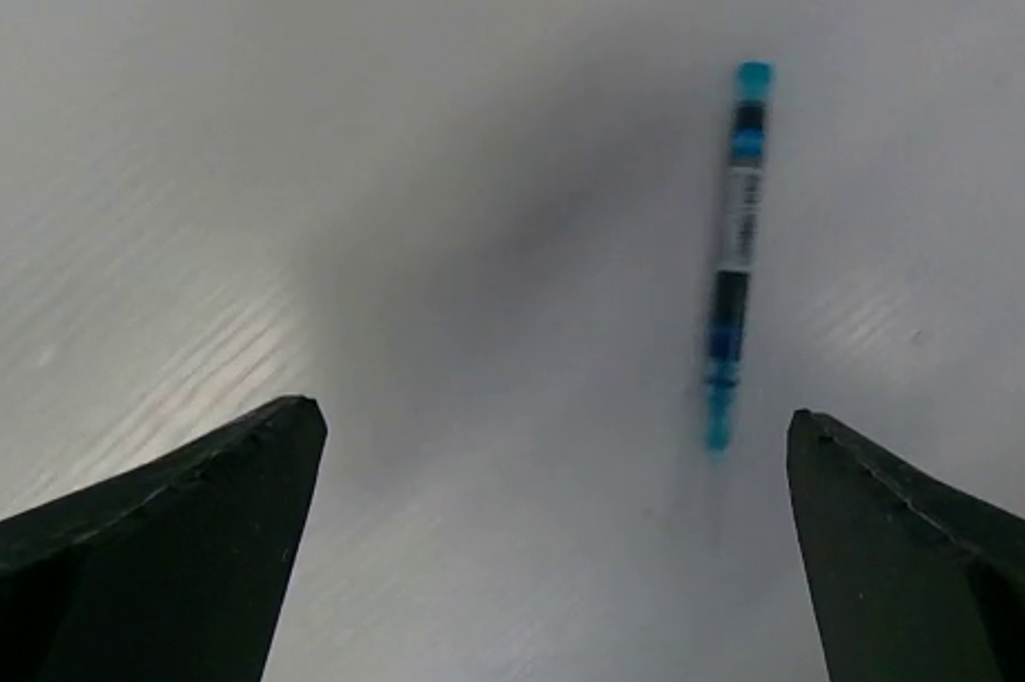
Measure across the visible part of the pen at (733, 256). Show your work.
Physical span ≈ 11.2 cm
Opposite edges: (712, 451), (755, 61)
Span in pixels = √((755 − 712)² + (451 − 61)²) = 392 px
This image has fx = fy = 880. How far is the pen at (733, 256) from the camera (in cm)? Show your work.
Depth = focal length × physical span / span in pixels = 880 × 11.2 / 392 = 25.1 cm
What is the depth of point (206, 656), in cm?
10.9
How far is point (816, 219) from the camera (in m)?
0.255
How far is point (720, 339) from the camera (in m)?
0.249
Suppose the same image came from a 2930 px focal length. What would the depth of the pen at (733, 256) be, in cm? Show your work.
Depth = focal length × physical span / span in pixels = 2930 × 11.2 / 392 = 83.7 cm
